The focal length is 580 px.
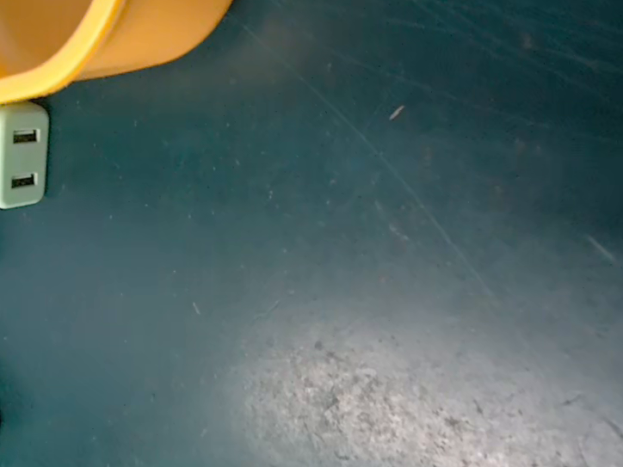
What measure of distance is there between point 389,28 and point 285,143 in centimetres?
4.3

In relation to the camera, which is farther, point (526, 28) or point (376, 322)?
point (376, 322)

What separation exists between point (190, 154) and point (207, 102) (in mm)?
18

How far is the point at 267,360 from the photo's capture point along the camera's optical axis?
0.20m

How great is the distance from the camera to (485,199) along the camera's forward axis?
16.6 cm

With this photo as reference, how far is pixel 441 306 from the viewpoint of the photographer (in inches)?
6.87

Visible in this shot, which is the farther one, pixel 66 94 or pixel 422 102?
pixel 66 94

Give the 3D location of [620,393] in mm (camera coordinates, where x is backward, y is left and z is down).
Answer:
(-158, -75, 38)

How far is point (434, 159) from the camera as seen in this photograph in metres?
0.17

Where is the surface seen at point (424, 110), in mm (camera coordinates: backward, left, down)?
(-170, -29, -30)

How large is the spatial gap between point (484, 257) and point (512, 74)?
0.144 ft

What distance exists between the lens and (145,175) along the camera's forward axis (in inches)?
8.56

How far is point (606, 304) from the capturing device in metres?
0.16

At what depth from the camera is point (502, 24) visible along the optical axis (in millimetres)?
160

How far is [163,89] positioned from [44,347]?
0.14 meters

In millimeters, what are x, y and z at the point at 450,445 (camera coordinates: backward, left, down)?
(-179, -40, 60)

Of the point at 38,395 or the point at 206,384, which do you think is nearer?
the point at 206,384

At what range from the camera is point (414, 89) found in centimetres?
17.0

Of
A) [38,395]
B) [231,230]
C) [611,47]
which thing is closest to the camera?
[611,47]

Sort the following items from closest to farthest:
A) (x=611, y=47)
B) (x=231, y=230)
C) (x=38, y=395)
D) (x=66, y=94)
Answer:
(x=611, y=47) → (x=231, y=230) → (x=66, y=94) → (x=38, y=395)

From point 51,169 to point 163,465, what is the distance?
0.426ft

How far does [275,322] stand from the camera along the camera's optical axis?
200 millimetres

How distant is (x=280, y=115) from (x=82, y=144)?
9.4 cm
